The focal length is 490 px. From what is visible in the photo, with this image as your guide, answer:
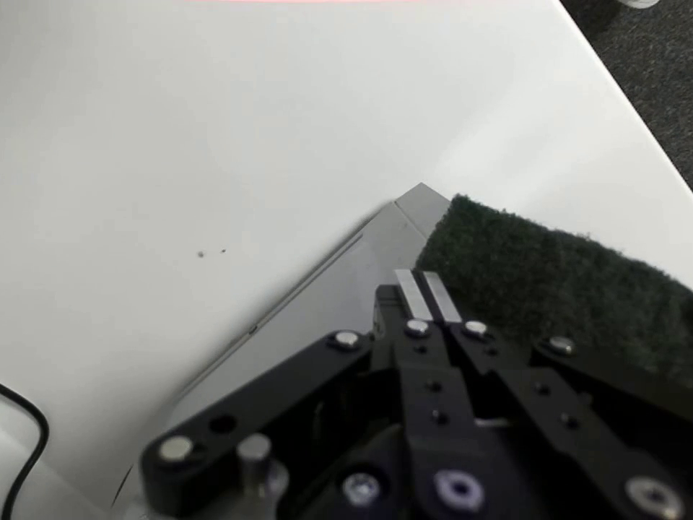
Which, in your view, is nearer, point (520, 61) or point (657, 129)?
point (520, 61)

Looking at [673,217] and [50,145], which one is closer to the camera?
[50,145]

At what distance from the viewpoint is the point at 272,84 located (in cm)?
35.6

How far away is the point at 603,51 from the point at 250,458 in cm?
145.9

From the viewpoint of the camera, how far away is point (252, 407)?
3.73 inches

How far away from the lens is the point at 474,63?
36.4cm

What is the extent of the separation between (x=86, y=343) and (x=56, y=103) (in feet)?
0.639

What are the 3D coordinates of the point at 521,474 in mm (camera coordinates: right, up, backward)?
(29, -36, -86)

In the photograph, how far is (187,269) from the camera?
0.392 metres

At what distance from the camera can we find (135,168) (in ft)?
1.197

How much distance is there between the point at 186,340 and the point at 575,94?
0.357 metres

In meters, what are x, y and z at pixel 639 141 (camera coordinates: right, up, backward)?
(0.217, 0.088, -0.388)

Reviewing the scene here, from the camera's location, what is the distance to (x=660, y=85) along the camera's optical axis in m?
1.314

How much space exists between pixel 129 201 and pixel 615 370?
0.350 metres

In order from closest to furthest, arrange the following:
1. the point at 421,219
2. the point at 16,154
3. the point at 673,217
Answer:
1. the point at 421,219
2. the point at 16,154
3. the point at 673,217

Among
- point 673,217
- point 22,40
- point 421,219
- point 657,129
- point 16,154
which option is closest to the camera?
point 421,219

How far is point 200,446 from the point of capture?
8.5 cm

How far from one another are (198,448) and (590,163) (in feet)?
1.262

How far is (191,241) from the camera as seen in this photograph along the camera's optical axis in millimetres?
385

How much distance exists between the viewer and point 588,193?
39.7cm

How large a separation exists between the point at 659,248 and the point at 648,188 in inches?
2.01

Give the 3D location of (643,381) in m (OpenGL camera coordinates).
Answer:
(0.064, -0.026, -0.113)

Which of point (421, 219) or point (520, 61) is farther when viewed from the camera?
point (520, 61)
